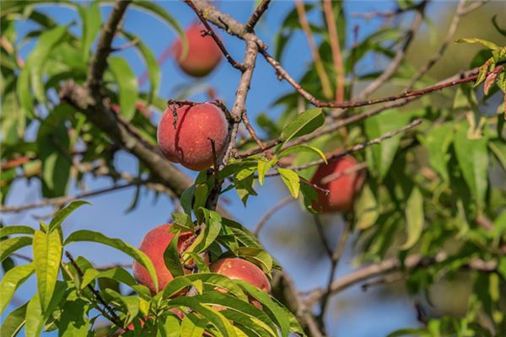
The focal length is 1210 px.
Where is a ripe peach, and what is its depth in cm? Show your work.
Position in the image: (192, 134)
Edge pixels: (158, 143), (227, 125)
Span in pixels = sqrt((227 - 158)^2 + (143 - 125)^2) = 71 px
Real span: about 7.1 cm
Depth = focal length * real span / span in pixels = 1210 * 7.1 / 71 = 121.0 cm
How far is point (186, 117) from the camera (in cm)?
121.7
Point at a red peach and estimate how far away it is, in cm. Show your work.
Position in the image: (157, 256)
Edge pixels: (146, 286), (169, 224)
Span in pixels = sqrt((169 - 146)^2 + (286 - 224)^2) = 66 px
Real span: about 6.5 cm
Depth = focal length * real span / span in pixels = 1210 * 6.5 / 66 = 119.2 cm
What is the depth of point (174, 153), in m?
1.224
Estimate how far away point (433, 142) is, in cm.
176.1
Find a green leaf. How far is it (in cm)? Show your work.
Position in the image: (115, 245)
Edge pixels: (74, 232), (153, 265)
Span in pixels = sqrt((153 - 74)^2 + (265 - 232)^2) = 86 px
Real span: about 7.8 cm
Depth = focal length * real span / span in pixels = 1210 * 7.8 / 86 = 109.7 cm
